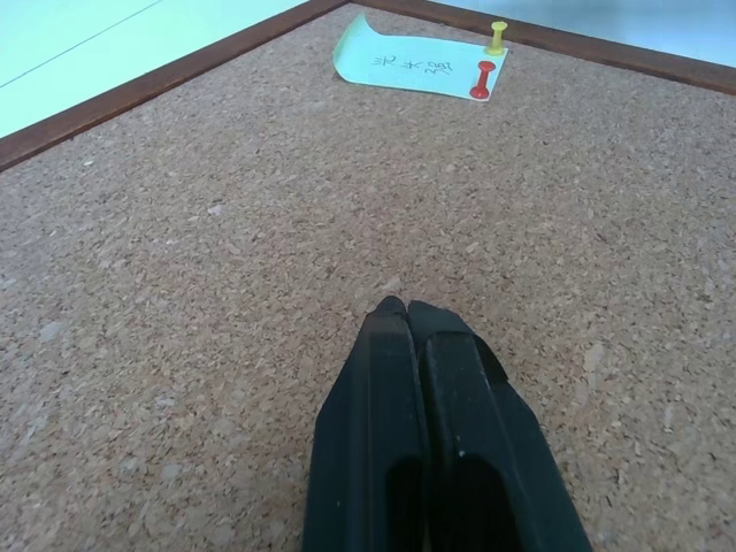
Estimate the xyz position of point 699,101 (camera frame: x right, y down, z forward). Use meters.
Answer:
(0.126, -0.067, 0.171)

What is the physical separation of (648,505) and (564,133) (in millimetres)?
123

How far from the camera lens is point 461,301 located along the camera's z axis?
11.5 cm

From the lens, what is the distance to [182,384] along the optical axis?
103 millimetres

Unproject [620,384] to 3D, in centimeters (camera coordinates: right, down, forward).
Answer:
(5.5, 2.3, 9.9)

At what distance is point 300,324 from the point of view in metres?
0.112

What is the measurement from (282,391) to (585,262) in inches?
3.37

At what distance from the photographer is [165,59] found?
0.777 ft

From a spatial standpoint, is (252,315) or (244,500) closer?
(244,500)

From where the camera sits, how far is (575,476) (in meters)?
0.088

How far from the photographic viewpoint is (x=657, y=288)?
11.6 cm

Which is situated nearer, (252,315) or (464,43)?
(252,315)

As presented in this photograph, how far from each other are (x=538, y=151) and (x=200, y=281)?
0.117 m

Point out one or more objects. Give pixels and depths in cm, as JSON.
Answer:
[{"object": "red round-headed pushpin", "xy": [483, 78], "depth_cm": 17.8}]

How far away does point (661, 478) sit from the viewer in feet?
0.286

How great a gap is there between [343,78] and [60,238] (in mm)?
125

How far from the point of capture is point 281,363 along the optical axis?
105 mm

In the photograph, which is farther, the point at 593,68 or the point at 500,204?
the point at 593,68
